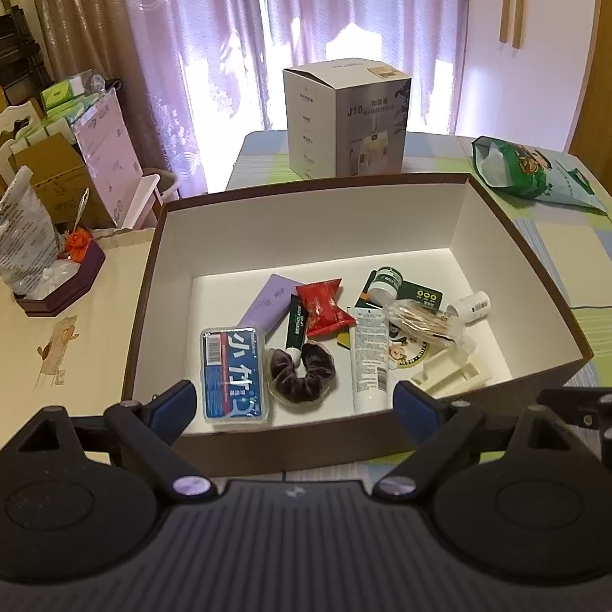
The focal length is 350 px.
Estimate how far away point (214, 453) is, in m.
0.21
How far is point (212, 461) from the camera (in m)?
0.23
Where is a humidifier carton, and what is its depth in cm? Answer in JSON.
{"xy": [345, 125], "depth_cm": 40.3}
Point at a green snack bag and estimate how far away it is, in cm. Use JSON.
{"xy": [534, 177], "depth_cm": 45.1}
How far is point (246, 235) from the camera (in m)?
0.38
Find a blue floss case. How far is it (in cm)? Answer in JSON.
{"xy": [232, 374], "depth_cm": 29.0}
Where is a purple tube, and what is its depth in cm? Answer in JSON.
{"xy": [272, 301], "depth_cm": 37.1}
